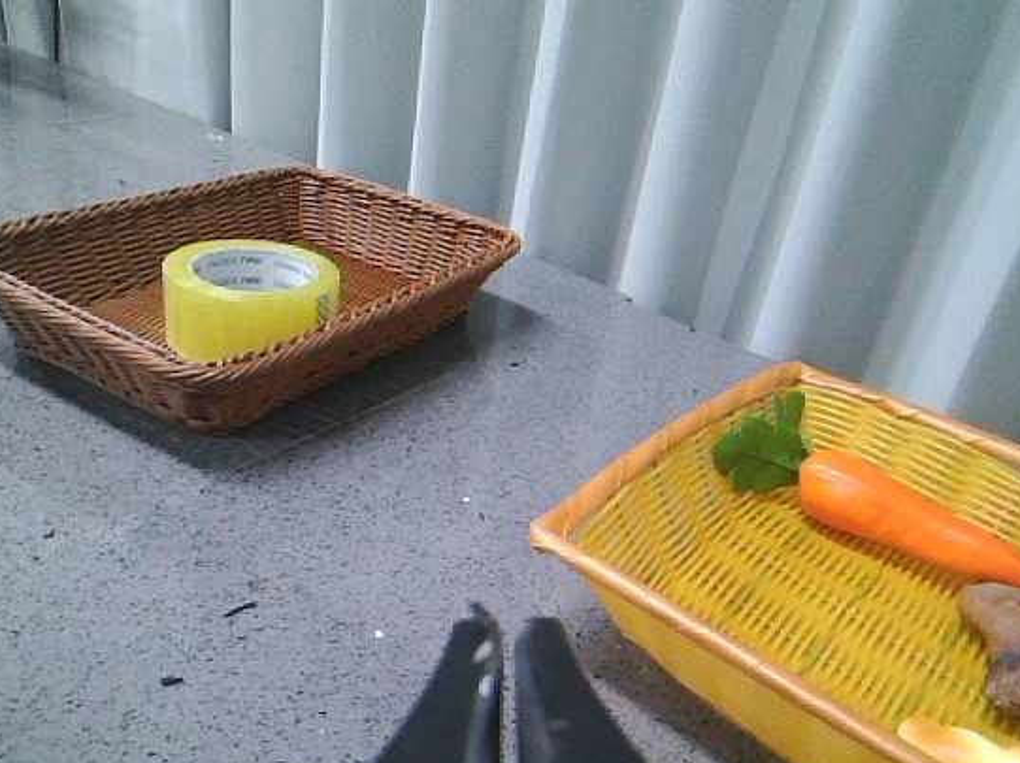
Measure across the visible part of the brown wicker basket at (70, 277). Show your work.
Real size ≈ 34.1 cm
Opposite edges: (17, 346), (518, 246)
Apparent size = √((518 - 17)² + (346 - 246)²) = 511 px
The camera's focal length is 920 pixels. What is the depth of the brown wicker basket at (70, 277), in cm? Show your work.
Distance from the camera = focal length · real size / apparent size = 920 · 34.1 / 511 = 61.4 cm
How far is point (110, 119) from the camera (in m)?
1.08
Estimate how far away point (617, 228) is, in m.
0.87
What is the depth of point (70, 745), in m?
0.35
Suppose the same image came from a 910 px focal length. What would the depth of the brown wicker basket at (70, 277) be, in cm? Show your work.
Distance from the camera = focal length · real size / apparent size = 910 · 34.1 / 511 = 60.7 cm
